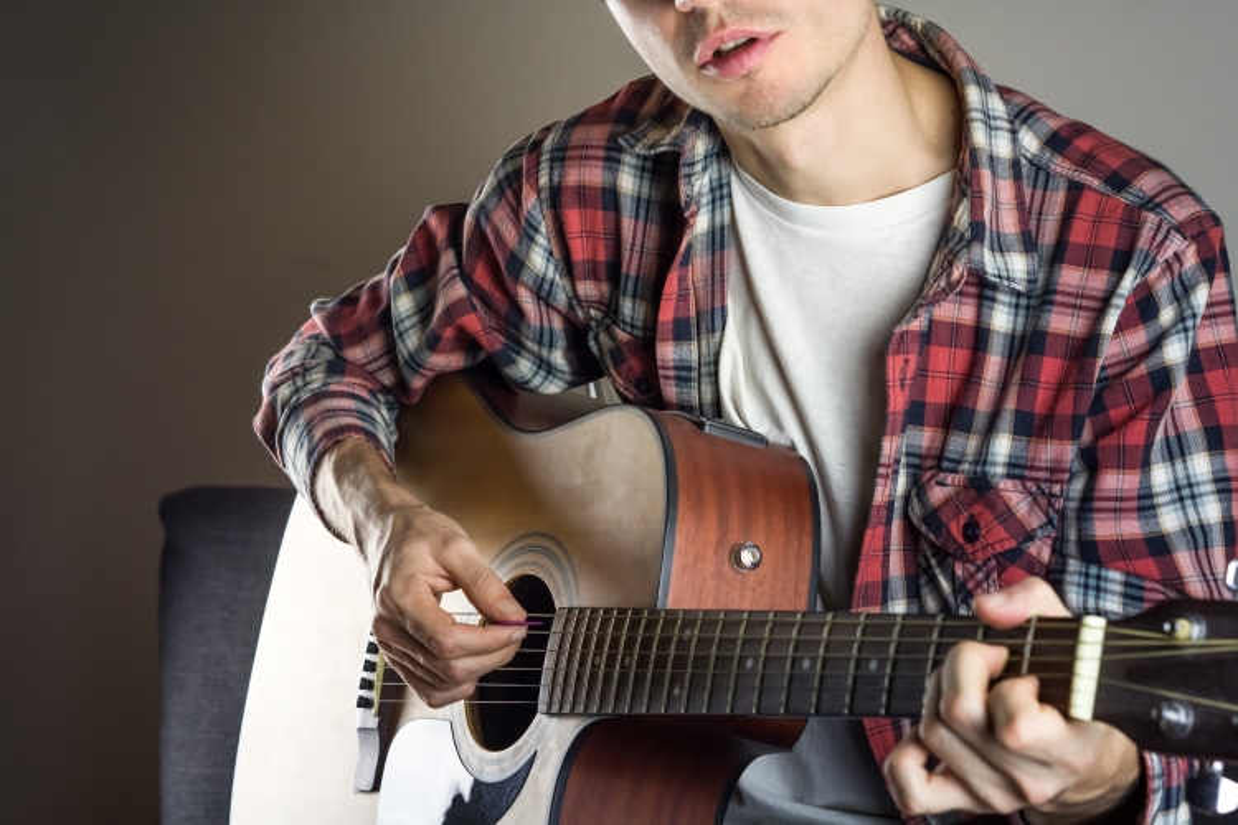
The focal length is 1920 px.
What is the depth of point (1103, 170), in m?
1.107
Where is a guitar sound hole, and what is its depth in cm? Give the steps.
Location: (515, 677)
Endpoints: (491, 749), (543, 583)
Apparent span = sqrt((543 - 491)^2 + (749 - 583)^2) = 174 px
Physical span: about 10.5 cm
Depth = focal length * physical span / apparent span = 1920 * 10.5 / 174 = 115.9 cm
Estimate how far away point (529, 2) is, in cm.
167.6
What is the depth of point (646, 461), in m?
1.118
